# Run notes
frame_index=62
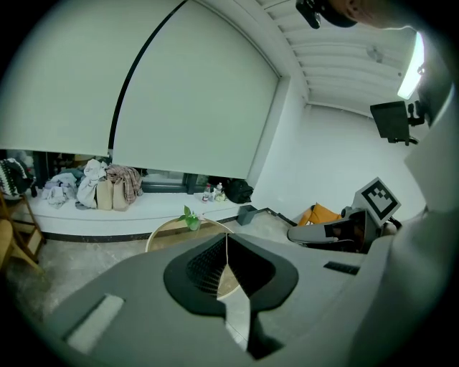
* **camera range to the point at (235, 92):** 104 centimetres
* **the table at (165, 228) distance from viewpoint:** 64 centimetres
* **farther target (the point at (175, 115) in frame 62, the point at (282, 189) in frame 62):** the point at (282, 189) in frame 62
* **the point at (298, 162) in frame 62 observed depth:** 207 centimetres
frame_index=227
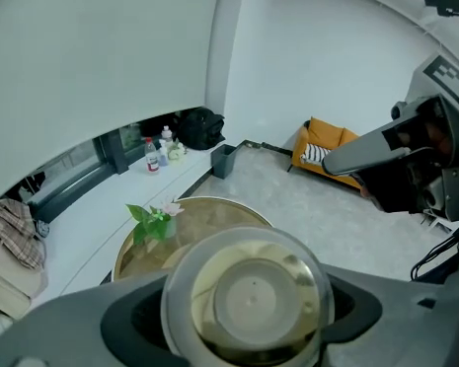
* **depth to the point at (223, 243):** 9 centimetres
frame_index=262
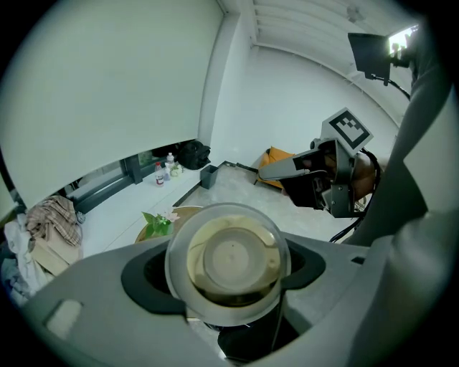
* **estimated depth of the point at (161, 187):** 87 centimetres
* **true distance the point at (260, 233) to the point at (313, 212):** 225 centimetres
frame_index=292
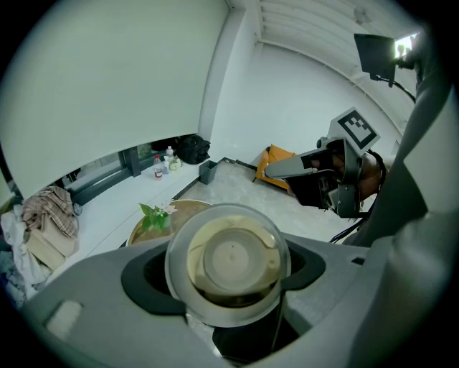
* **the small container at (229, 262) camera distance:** 7 centimetres
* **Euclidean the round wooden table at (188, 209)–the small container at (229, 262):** 70 centimetres
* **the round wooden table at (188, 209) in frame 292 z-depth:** 70 centimetres
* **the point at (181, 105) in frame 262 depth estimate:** 90 centimetres
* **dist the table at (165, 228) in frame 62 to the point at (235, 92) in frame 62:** 148 centimetres
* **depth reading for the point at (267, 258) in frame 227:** 8 centimetres
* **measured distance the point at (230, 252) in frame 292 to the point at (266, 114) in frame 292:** 240 centimetres
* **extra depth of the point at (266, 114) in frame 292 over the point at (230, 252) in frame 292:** 181 centimetres
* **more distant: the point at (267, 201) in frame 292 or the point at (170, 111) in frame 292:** the point at (267, 201) in frame 292
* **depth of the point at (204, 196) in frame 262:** 146 centimetres
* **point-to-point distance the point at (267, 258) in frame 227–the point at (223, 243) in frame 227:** 3 centimetres
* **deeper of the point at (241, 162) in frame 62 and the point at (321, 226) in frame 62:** the point at (241, 162) in frame 62
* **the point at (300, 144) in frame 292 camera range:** 196 centimetres
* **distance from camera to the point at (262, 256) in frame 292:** 7 centimetres
